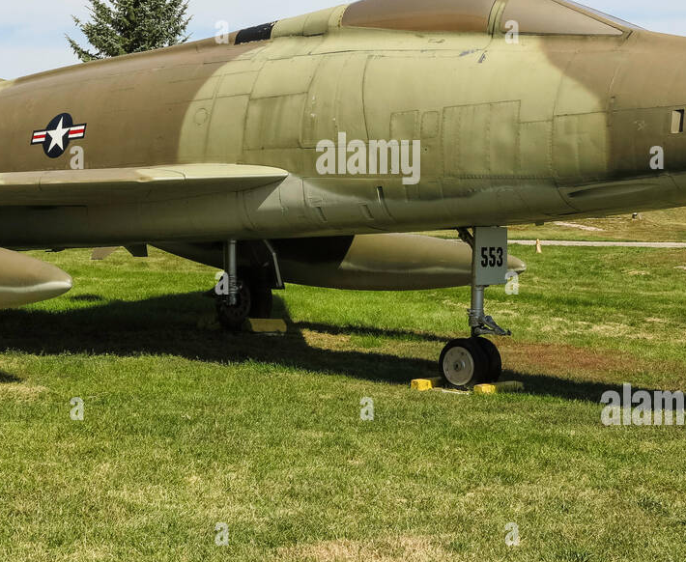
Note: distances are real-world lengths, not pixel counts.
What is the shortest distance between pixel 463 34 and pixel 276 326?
6.91m

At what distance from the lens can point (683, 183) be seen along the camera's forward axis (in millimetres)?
9348

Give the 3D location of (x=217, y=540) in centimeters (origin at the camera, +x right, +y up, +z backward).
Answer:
(-71, -147, -623)

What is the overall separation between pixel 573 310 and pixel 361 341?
545 centimetres

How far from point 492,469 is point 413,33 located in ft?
17.3

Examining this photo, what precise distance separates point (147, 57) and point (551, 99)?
21.1 ft

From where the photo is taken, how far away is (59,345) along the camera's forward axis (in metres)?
14.2

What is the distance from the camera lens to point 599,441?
29.2 ft

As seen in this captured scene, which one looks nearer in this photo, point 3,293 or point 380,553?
point 380,553

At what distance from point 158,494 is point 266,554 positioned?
4.75ft

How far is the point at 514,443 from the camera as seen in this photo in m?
8.82

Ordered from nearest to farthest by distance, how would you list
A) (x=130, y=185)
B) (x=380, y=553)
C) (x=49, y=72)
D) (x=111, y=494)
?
(x=380, y=553), (x=111, y=494), (x=130, y=185), (x=49, y=72)

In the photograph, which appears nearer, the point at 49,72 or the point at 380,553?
the point at 380,553

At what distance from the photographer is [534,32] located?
1050cm

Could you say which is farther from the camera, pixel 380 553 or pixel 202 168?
pixel 202 168

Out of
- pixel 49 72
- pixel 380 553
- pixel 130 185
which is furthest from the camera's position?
pixel 49 72

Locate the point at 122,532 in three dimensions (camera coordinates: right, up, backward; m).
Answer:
(-1.28, -1.45, -6.35)

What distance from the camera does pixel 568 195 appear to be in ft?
32.8

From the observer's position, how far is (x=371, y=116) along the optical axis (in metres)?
11.2

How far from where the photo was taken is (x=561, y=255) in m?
31.7

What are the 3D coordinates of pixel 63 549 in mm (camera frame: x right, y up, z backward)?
(-1532, -1469, -6030)

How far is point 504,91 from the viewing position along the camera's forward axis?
33.6ft

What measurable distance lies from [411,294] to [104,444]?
14.4 m
